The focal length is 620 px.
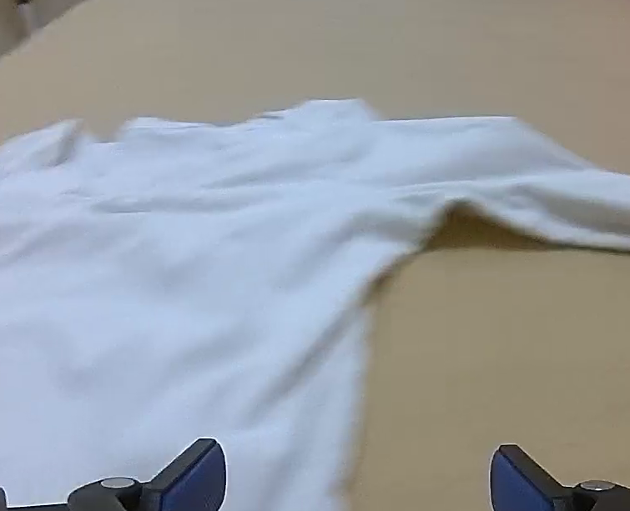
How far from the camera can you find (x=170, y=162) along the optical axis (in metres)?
0.522

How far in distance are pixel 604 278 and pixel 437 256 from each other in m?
0.112

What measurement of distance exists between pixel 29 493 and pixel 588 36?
0.834 meters

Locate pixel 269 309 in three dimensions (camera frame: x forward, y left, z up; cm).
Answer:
(35.5, 2.6, -3.1)

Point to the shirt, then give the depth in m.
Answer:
(73, 283), 0.414 m

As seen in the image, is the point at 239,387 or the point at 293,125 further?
the point at 293,125

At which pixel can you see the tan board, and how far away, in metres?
[616, 383], 0.305 metres

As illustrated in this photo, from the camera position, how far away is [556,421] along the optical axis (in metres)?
0.291

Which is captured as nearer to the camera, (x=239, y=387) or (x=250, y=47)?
(x=239, y=387)

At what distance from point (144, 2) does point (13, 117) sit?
0.583 meters

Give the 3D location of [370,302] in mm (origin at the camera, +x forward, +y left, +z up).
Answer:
(383, -34, -28)

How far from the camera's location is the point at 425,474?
282 mm

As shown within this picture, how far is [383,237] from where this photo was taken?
1.307 ft

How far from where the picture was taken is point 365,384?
337mm

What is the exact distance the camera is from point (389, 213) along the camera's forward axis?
404 mm

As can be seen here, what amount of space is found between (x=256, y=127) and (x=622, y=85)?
0.409 meters

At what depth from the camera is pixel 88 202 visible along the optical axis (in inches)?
18.76

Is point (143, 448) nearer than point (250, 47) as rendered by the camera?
Yes

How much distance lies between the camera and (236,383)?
314 mm
